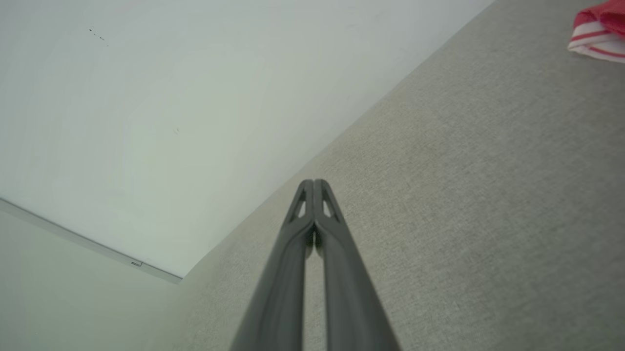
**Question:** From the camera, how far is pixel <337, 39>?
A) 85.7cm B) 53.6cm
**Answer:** B) 53.6cm

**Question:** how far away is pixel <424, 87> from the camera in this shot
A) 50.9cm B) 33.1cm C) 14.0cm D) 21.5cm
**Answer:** B) 33.1cm

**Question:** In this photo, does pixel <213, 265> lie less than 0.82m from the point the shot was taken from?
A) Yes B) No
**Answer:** A) Yes

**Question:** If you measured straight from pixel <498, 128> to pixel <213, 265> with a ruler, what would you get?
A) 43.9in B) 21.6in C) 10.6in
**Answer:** B) 21.6in

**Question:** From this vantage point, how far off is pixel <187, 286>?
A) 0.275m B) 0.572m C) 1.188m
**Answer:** B) 0.572m

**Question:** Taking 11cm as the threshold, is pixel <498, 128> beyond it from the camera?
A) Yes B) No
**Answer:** A) Yes

